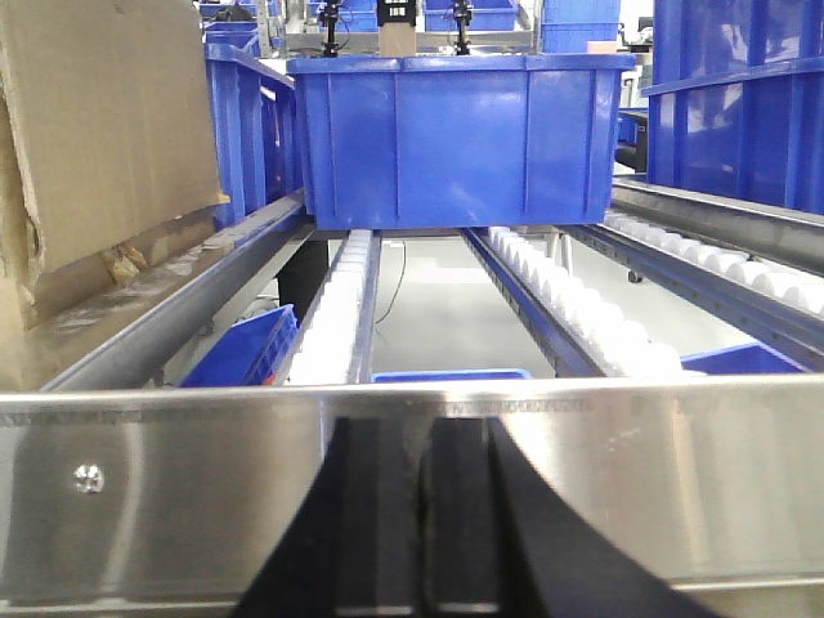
Question: please estimate depth for the blue bin @ (x=447, y=140)
Answer in cm. Use a full sentence.
Answer: In this image, the depth of the blue bin @ (x=447, y=140) is roughly 67.0 centimetres.

Question: What would a ruler say the blue bin @ (x=447, y=140) is, lengthwise (cm)? Use a full sentence.
Answer: The overall length of the blue bin @ (x=447, y=140) works out to 33.4 centimetres.

Question: Wider than 10 centimetres? I mean the blue bin @ (x=447, y=140).
Answer: yes

